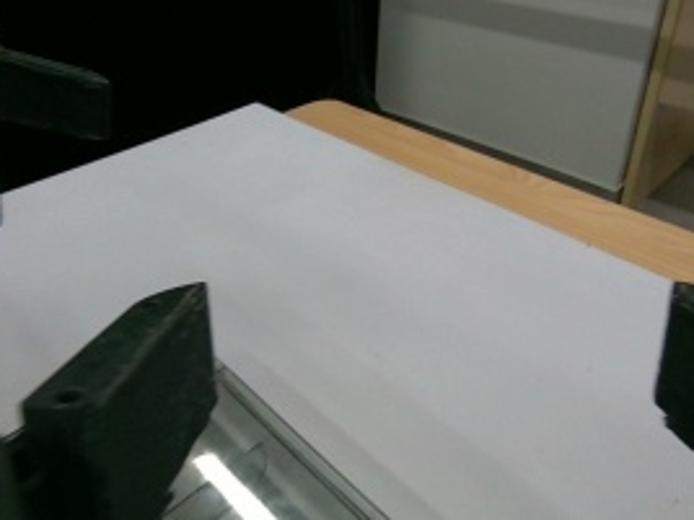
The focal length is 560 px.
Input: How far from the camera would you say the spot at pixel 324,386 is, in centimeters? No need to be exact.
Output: It's 30 centimeters away.
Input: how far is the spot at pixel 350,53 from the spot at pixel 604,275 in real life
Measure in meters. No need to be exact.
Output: Looks like 1.26 meters.
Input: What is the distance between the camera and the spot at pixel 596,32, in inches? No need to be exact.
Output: I'd say 51 inches.
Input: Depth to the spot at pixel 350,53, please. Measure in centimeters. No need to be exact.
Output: I'd estimate 147 centimeters.
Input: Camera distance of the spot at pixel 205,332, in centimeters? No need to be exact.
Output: Roughly 9 centimeters from the viewpoint.
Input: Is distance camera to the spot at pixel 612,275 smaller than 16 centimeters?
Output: no
